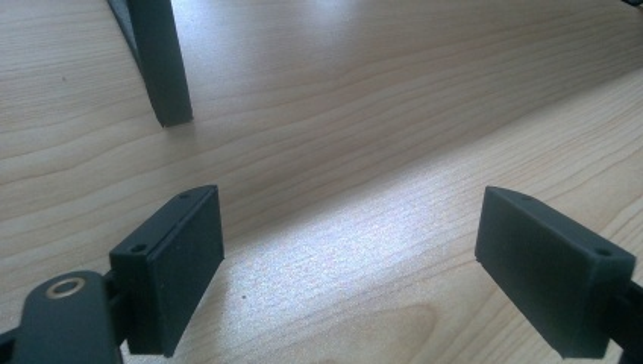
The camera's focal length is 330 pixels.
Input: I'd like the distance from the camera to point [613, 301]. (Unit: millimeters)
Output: 58 mm
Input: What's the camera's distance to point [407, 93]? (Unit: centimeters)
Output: 18.8 cm
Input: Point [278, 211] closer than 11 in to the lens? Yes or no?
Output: Yes
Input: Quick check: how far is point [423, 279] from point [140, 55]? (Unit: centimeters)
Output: 12.9 cm
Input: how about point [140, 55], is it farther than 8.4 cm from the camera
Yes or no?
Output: Yes
